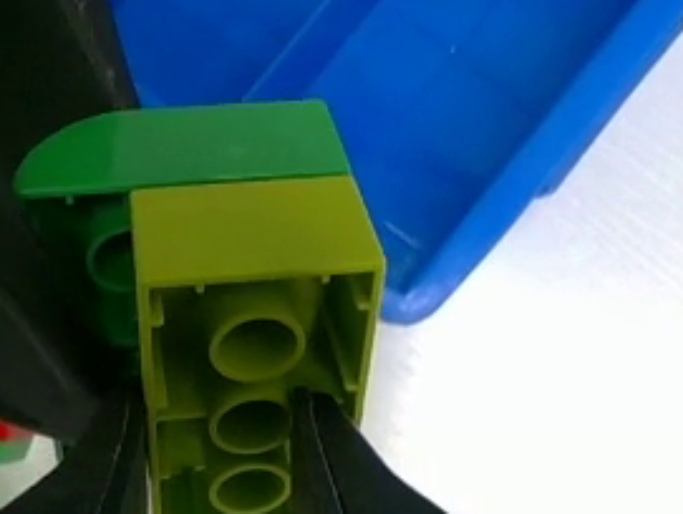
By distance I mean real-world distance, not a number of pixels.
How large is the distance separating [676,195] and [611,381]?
2.87 inches

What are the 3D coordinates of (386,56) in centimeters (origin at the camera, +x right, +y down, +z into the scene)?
(1.7, -7.7, 38.4)

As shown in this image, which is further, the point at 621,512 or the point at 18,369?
the point at 621,512

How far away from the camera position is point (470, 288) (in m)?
0.377

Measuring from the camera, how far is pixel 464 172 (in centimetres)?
37.8

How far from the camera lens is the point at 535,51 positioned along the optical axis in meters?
0.382

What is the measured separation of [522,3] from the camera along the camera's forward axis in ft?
1.259

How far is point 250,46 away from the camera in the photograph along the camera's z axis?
386 millimetres

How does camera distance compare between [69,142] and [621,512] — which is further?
[621,512]

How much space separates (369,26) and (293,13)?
0.098ft

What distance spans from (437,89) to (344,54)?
38 mm

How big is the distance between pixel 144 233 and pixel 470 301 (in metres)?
0.260

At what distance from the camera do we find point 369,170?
379 mm

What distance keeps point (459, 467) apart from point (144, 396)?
0.251m

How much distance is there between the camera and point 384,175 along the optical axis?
1.243 feet

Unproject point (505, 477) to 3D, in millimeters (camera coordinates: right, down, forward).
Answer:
(59, 80, 369)

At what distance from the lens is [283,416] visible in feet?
0.484

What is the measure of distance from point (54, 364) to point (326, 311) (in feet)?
0.130

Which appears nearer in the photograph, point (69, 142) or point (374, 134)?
point (69, 142)

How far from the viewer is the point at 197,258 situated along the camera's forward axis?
0.125 metres

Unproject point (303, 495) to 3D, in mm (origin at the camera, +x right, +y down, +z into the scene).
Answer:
(-5, 28, 118)
